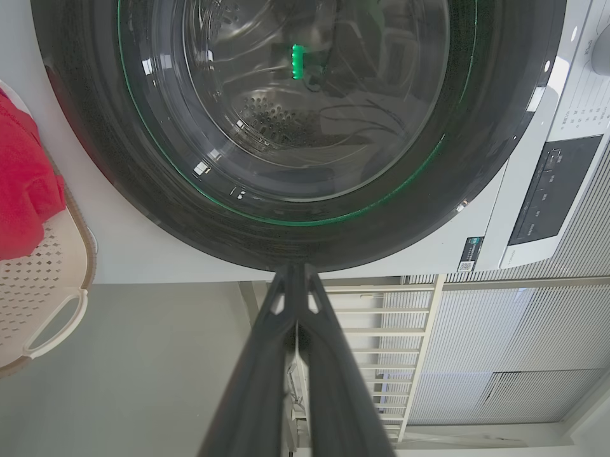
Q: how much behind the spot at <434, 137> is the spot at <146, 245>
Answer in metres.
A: 0.09 m
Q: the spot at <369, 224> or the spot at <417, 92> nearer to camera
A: the spot at <417, 92>
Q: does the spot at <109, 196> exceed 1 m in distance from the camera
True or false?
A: false
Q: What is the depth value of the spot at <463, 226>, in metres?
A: 0.40 m
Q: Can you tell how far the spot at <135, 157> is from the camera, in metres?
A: 0.35 m
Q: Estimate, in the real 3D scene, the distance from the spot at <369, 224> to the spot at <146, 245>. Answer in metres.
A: 0.33 m
